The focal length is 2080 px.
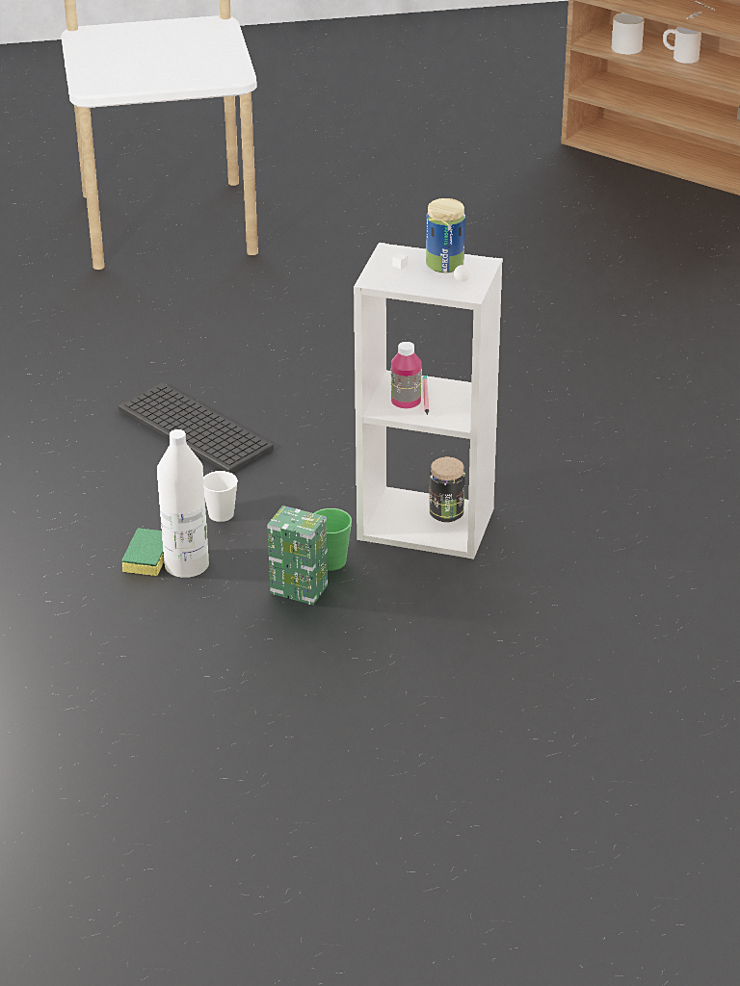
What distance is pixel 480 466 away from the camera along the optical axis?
4050 millimetres

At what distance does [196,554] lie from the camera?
407.4 cm

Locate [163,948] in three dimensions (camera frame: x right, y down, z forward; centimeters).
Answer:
(-32.9, 72.7, 331.8)

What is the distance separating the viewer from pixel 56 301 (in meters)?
4.970

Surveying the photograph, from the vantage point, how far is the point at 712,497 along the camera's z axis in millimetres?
4306

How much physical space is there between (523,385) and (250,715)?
1233 millimetres

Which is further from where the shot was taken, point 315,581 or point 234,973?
point 315,581

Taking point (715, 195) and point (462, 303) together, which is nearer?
point (462, 303)

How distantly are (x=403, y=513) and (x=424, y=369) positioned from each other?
0.575 meters

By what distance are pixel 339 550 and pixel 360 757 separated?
54.1cm

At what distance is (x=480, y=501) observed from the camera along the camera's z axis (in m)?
4.110

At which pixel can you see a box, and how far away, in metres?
(298,555), 3.968 metres

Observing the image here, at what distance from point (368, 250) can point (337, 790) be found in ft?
6.277

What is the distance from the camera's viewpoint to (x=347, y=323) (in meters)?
4.882

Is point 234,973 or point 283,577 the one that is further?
point 283,577

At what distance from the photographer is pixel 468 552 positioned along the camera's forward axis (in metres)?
4.135

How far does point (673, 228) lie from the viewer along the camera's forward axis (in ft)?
17.209

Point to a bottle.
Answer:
(182, 509)

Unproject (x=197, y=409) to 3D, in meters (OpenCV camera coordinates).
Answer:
(-0.379, -0.182, 4.556)
